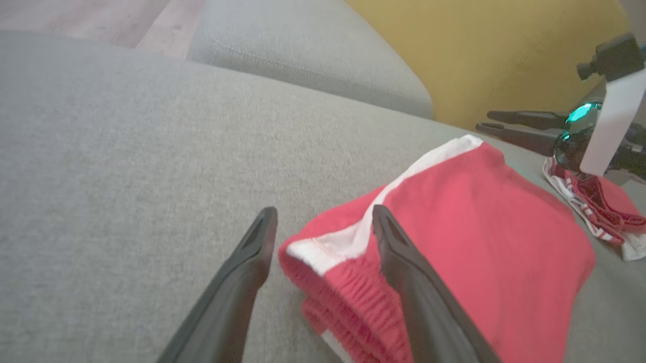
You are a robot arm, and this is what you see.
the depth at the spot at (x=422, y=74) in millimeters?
About 712mm from the camera.
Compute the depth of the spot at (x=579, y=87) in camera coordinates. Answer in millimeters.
Its depth is about 552mm.
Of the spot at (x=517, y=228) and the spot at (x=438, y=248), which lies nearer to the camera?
the spot at (x=438, y=248)
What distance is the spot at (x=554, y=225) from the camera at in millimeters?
Depth: 223mm.
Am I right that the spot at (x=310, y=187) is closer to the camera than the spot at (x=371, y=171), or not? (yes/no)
yes
